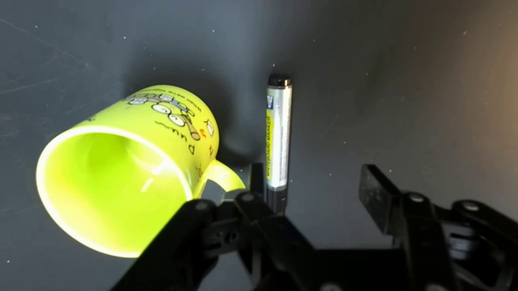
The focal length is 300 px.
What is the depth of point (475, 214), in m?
0.111
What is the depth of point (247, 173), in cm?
27.0
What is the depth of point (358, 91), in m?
0.234
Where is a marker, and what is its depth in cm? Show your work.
Pixel: (279, 81)
Edge pixels: (266, 143), (289, 144)
Apparent span = sqrt((289 - 266)^2 + (144 - 143)^2) = 23 px
Actual span: about 1.8 cm
Depth = focal length * actual span / apparent span = 300 * 1.8 / 23 = 23.5 cm
